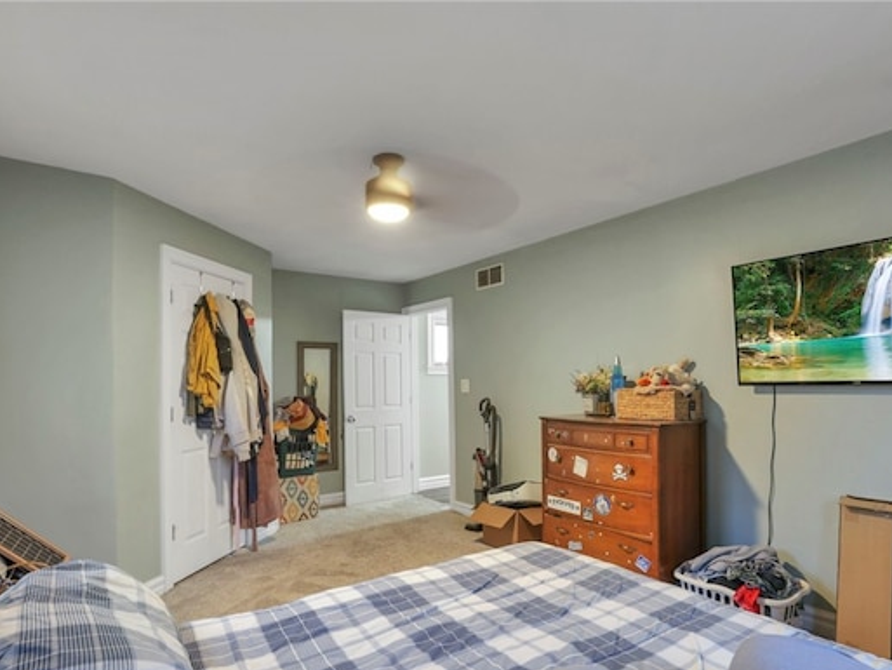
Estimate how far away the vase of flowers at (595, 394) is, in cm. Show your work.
Endpoints: (597, 367), (597, 416)
Actual size ~ 33.0 cm
Size in pixels = 416 - 367 = 49 px
Focal length ~ 520 px
Depth = focal length * actual size / size in pixels = 520 * 33.0 / 49 = 350.2 cm
